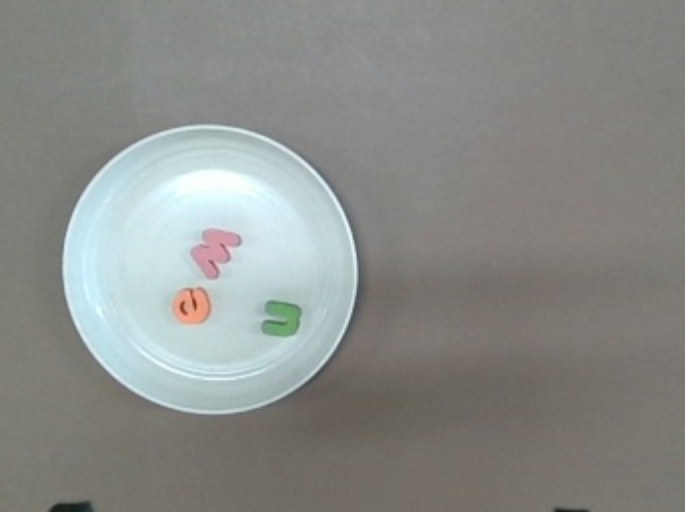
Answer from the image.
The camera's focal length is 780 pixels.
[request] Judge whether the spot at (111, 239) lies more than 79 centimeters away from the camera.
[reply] no
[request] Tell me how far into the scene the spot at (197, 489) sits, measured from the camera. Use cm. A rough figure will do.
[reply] 57 centimeters
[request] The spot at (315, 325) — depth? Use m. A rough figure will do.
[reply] 0.54 meters
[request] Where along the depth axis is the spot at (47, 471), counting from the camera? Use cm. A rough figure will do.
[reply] 58 centimeters
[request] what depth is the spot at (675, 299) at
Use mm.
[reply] 539 millimeters
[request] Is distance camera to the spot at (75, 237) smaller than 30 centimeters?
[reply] no
